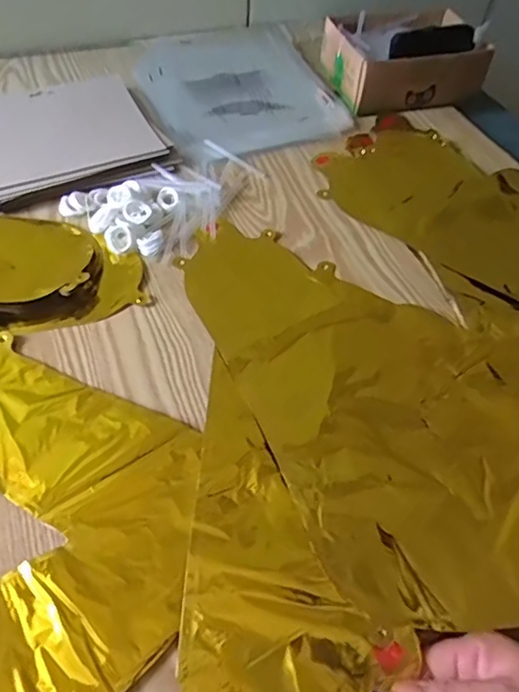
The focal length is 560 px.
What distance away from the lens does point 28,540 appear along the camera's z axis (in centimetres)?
36.6

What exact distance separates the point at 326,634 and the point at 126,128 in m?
0.555

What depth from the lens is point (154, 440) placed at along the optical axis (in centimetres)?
40.9

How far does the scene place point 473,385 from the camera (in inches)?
18.27

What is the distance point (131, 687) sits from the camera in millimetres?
323

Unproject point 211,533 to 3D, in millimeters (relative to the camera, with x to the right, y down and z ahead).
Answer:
(-32, 122, 369)

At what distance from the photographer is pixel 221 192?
57.6 centimetres

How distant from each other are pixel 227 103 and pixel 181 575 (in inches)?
21.56

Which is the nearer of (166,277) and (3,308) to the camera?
(3,308)

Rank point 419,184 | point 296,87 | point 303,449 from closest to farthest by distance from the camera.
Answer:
1. point 303,449
2. point 419,184
3. point 296,87

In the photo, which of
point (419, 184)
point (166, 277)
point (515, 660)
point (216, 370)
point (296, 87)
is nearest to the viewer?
point (515, 660)

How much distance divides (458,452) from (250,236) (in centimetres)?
28.1

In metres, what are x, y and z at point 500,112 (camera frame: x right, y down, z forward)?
(0.340, -0.330, 0.768)

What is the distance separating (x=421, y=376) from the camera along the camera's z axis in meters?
0.461

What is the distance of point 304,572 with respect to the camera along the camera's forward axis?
35.3 cm

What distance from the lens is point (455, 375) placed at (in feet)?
1.540

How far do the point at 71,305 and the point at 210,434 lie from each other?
17.6cm

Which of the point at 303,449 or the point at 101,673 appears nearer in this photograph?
the point at 101,673

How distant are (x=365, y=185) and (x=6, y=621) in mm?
520

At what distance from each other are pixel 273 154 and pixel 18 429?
0.420 metres

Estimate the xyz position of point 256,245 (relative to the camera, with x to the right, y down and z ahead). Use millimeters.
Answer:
(-3, -100, 544)

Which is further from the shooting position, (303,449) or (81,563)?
(303,449)

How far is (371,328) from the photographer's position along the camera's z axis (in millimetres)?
487
